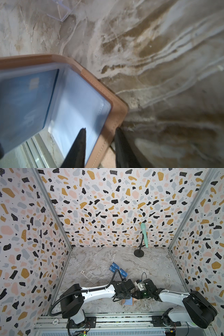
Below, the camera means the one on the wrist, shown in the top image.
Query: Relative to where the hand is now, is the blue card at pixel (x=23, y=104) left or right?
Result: left
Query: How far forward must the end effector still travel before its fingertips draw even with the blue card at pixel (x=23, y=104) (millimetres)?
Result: roughly 23 millimetres
